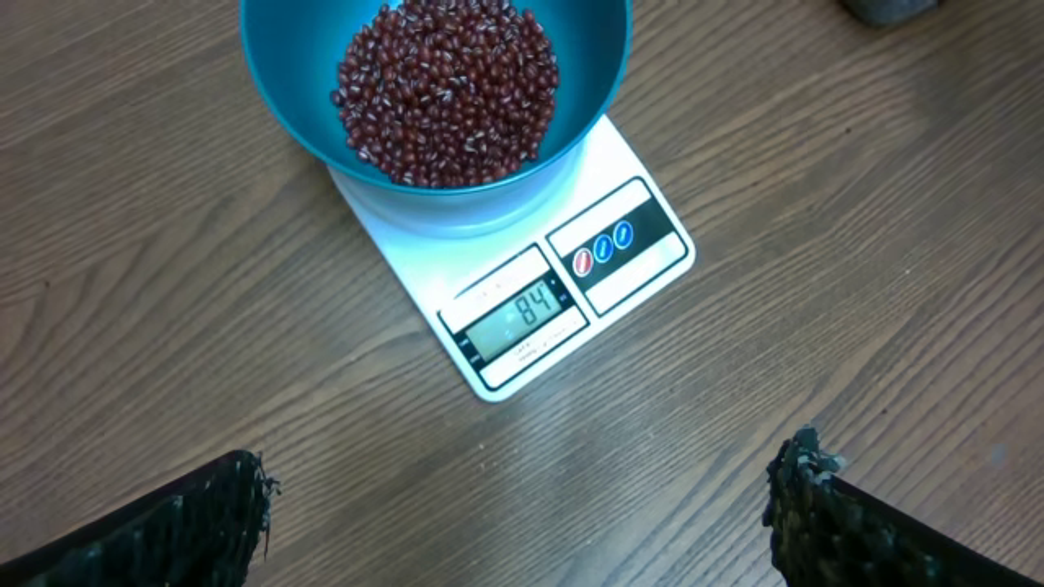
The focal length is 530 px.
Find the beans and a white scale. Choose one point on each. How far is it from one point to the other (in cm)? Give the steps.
Beans: pixel (449, 90), depth ~ 27.4 cm
White scale: pixel (415, 245), depth ~ 28.9 cm
Gap in the image plane ~ 8.2 cm
Depth gap = 28.9 - 27.4 = 1.5 cm
Straight-line distance = sqrt(gap in the image plane**2 + depth gap**2) = sqrt(8.2**2 + 1.5**2) = 8.3 cm
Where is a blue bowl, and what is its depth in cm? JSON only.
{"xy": [281, 74], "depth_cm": 23.5}
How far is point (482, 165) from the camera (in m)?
0.276
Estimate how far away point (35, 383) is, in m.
0.286
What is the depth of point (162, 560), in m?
0.071
